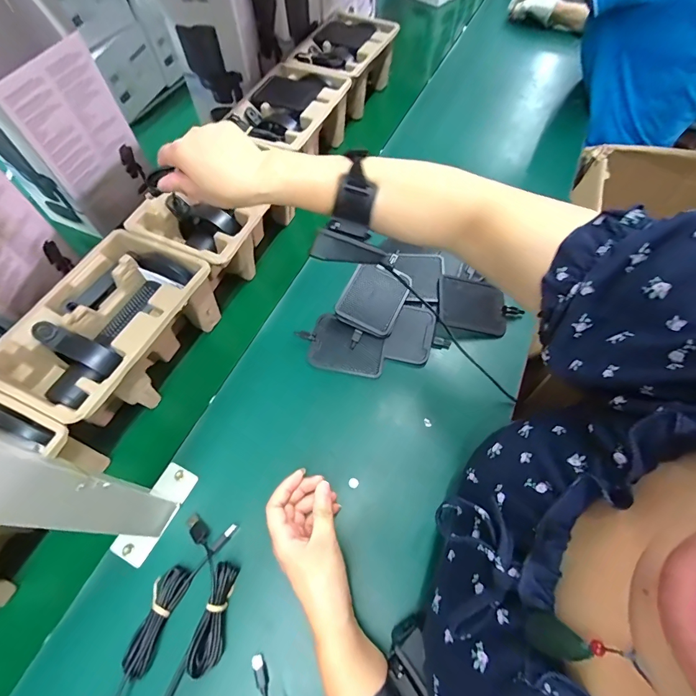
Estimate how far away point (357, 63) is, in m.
0.714
